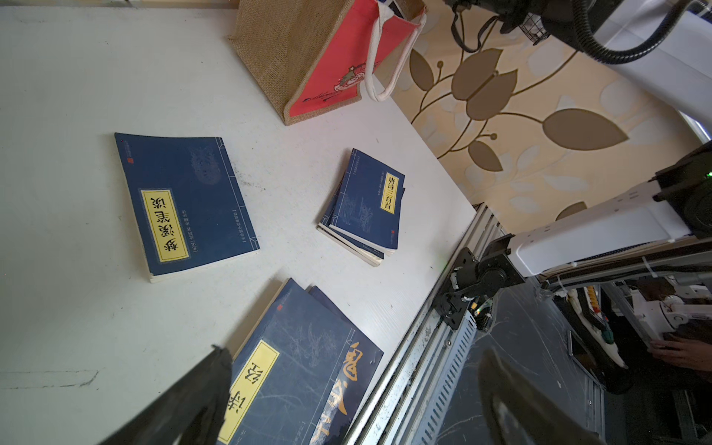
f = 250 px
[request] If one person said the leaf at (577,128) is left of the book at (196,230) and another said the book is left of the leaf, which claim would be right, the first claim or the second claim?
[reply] The second claim.
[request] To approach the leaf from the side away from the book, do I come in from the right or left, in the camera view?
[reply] Right.
